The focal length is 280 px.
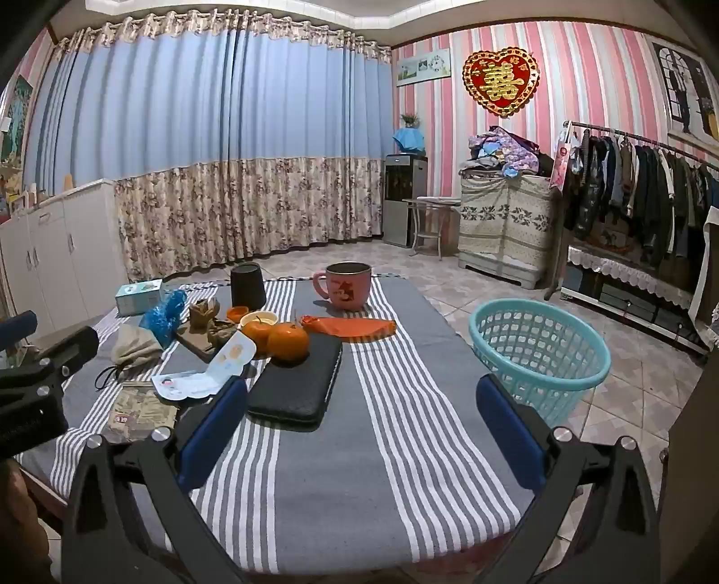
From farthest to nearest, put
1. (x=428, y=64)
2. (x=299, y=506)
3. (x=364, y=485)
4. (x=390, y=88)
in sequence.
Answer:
(x=390, y=88), (x=428, y=64), (x=364, y=485), (x=299, y=506)

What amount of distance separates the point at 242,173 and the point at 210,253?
0.773 m

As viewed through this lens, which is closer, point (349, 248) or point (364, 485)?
point (364, 485)

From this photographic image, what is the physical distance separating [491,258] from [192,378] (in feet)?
7.225

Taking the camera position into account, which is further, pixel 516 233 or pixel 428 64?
pixel 428 64

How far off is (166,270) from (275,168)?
1.373 meters

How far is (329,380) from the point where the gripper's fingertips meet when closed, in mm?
174

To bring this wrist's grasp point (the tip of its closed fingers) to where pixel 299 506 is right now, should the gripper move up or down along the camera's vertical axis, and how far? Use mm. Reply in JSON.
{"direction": "down", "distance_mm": 122}

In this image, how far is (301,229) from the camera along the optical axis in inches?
108.45

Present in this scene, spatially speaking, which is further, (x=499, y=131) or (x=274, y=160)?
(x=274, y=160)

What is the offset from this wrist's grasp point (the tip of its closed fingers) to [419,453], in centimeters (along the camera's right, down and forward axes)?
(5.0, 10.3, 8.2)

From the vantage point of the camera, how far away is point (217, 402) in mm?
81

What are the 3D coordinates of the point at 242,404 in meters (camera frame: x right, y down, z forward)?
(-0.046, 0.043, 0.096)

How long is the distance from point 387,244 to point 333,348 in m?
2.815

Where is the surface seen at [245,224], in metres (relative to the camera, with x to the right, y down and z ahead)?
(-1.066, -0.638, 2.335)

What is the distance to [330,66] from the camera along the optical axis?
2.194 meters

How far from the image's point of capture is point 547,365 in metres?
0.443

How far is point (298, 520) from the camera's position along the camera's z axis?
14.6 centimetres

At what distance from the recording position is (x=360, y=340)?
1.275ft

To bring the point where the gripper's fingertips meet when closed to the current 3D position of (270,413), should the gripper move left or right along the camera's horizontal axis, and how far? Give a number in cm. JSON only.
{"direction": "left", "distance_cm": 8.8}

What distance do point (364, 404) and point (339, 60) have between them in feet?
10.870

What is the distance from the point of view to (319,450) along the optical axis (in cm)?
21.4

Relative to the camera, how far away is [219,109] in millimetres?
1771

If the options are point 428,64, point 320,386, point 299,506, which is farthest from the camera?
point 428,64

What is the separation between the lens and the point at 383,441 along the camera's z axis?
22.5 centimetres

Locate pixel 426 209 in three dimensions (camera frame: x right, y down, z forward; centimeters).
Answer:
(68.7, -88.5, 274.8)

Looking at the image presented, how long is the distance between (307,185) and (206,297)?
238.1 centimetres
